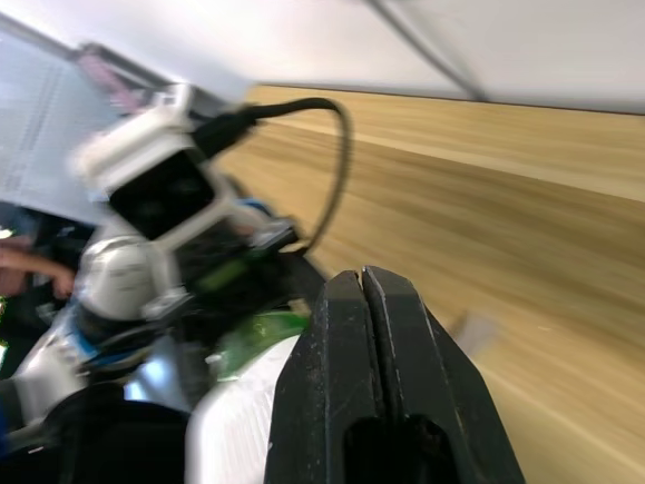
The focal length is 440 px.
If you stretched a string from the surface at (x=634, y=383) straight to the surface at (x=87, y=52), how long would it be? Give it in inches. Approximately 46.6 in.
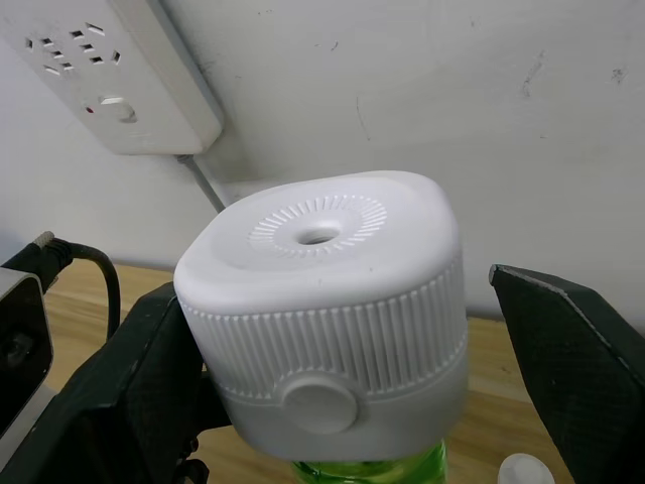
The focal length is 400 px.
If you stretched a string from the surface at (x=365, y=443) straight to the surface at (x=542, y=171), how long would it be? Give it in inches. Approximately 6.6 in.
